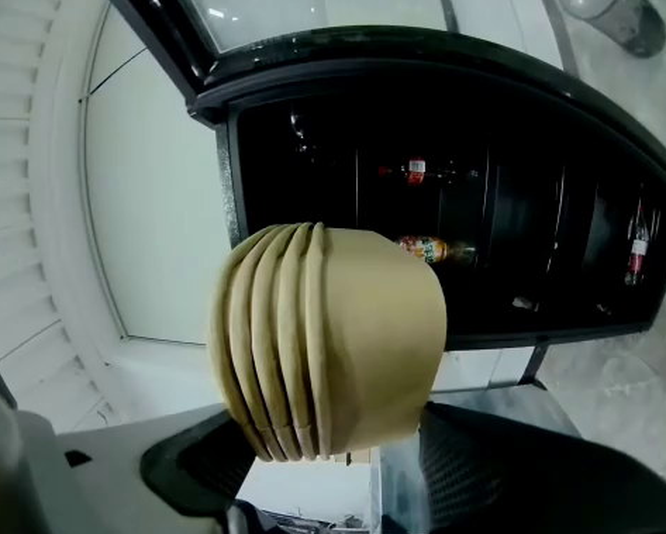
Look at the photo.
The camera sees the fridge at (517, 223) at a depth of 20 inches.
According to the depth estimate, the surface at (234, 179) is 11 inches from the camera.
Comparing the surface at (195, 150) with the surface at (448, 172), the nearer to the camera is the surface at (448, 172).
